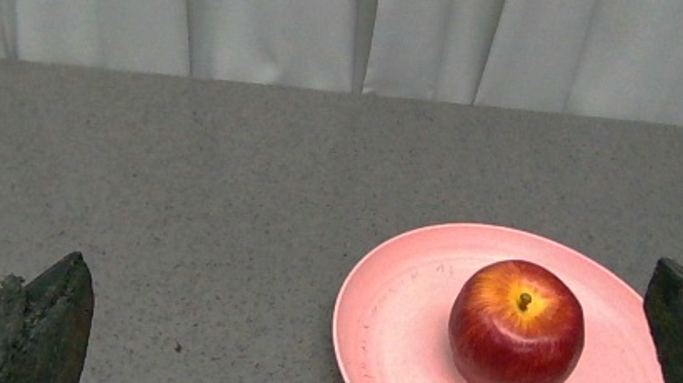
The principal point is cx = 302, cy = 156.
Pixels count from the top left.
(1) State the position of the apple relative to the fingertips of the gripper as x, y, z values in centimetres, with the camera axes being x forward, y left, z up.
Solution: (28.0, -11.3, -7.7)
